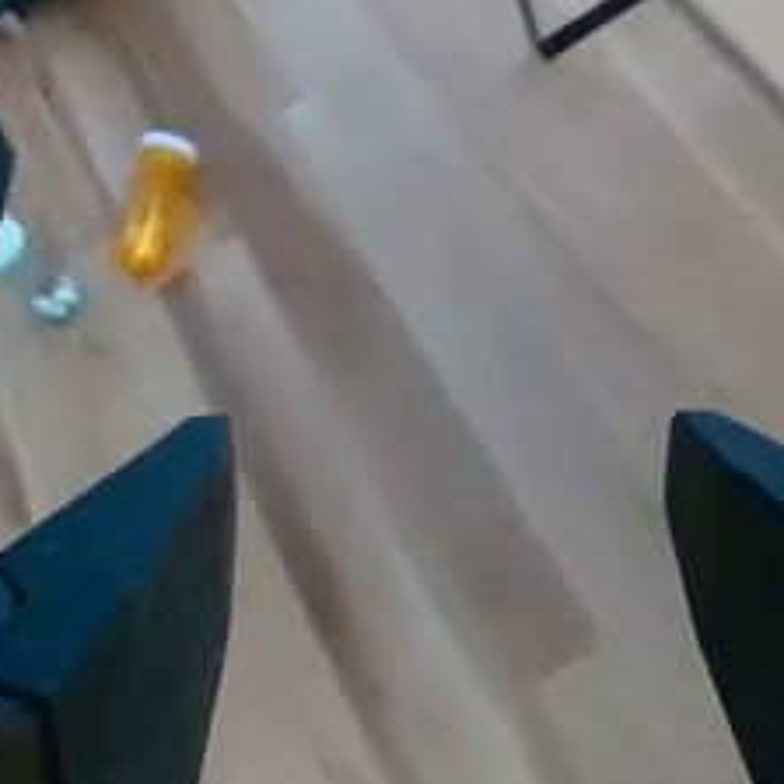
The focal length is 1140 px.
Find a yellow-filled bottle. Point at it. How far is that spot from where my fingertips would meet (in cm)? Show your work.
Where the fingertips would meet: pixel (470, 458), depth ≈ 10.9 cm
Yellow-filled bottle: pixel (155, 229), depth ≈ 51.0 cm
Ahead = object depth − fingertip depth = 51.0 − 10.9 = 40.1 cm
Right of the fingertips ≈ -10.2 cm
Down from the fingertips ≈ -3.5 cm
Distance = √(ahead² + right² + down²) = √(40.1² + (-10.2)² + (-3.5)²) = 41.5 cm
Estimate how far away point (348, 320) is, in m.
0.469
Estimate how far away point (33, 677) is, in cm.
6.0
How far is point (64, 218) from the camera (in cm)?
54.3
